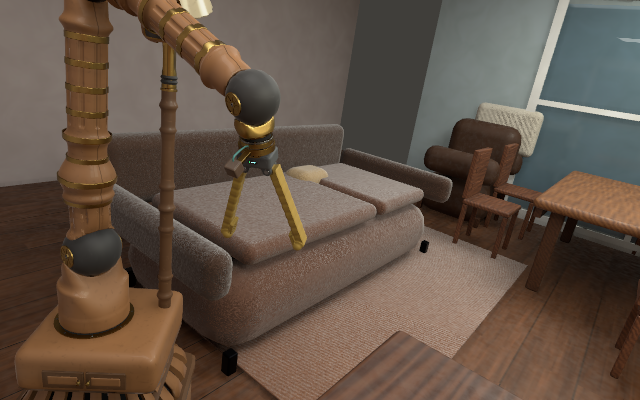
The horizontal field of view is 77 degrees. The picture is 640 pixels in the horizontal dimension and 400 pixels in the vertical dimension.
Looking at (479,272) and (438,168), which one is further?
(438,168)

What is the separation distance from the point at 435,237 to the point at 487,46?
2.692 meters

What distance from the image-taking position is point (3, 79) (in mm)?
3516

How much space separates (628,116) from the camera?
4.286 meters

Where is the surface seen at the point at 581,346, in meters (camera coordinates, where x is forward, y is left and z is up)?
(2.666, -1.728, -0.968)

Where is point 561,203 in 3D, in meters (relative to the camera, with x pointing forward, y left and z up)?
(3.009, -1.802, -0.026)

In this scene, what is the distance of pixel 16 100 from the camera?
3.634 metres

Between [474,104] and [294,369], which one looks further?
[474,104]

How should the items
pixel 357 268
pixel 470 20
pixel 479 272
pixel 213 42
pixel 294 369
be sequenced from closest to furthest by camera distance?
pixel 213 42 < pixel 294 369 < pixel 357 268 < pixel 479 272 < pixel 470 20

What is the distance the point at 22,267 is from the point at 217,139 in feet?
4.908

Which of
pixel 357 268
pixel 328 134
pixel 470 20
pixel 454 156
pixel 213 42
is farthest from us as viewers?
pixel 470 20

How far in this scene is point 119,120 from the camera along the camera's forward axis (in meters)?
4.394

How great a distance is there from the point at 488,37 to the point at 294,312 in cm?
444.2

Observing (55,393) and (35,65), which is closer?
(55,393)

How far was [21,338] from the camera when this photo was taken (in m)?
2.031

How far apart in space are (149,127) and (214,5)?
1657mm

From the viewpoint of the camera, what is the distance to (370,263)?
2857mm

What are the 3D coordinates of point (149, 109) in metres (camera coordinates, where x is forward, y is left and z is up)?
(4.615, 1.951, 1.035)

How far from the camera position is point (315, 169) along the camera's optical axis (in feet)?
10.902

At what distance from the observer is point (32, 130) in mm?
3801

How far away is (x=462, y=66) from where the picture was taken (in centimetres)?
530.7

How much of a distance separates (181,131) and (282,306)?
1.366 metres

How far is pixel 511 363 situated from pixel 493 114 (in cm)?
355.3
